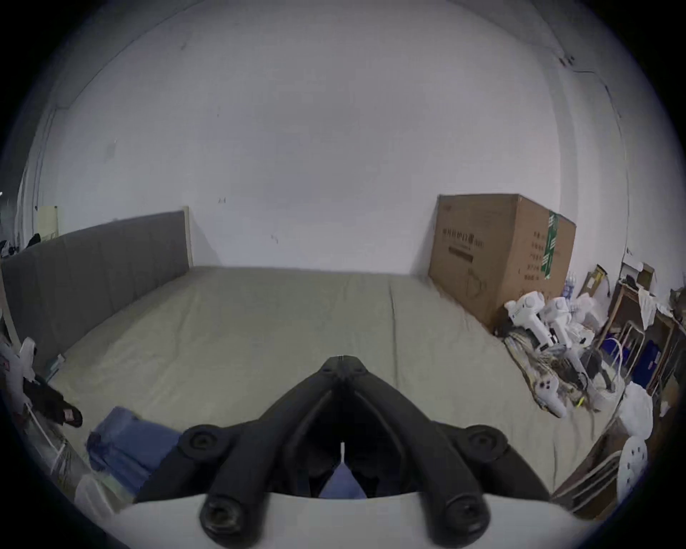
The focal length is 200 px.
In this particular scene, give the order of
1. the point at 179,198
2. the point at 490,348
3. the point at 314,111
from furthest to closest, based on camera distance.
the point at 179,198 > the point at 314,111 > the point at 490,348

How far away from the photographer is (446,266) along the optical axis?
3.231 ft

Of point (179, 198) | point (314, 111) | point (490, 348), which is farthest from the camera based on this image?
point (179, 198)

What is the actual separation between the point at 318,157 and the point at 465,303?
1030 mm

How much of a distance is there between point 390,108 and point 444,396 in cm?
130.2

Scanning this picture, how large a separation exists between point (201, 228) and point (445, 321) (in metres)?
1.375

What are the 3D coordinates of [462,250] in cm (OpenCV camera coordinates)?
(56.5, -11.4, 84.7)

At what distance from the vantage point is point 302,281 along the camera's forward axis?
94.4 centimetres

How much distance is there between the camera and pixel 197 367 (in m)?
0.365

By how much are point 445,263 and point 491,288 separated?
0.379m

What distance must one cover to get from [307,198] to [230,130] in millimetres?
654

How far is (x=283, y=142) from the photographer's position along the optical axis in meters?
0.921

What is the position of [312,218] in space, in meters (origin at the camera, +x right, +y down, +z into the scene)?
(-0.167, -0.309, 1.068)

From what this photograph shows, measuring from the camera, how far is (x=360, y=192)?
103.4 cm

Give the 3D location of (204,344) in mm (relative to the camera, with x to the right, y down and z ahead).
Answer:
(-373, 188, 443)

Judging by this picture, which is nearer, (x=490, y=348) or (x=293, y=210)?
(x=490, y=348)

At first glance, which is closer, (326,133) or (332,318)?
(332,318)

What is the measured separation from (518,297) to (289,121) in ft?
4.519

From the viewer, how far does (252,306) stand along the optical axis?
675 mm

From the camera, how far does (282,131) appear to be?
89.8 centimetres

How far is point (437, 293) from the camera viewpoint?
917 millimetres

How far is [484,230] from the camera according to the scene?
2.254ft

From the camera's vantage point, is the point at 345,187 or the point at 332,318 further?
the point at 345,187
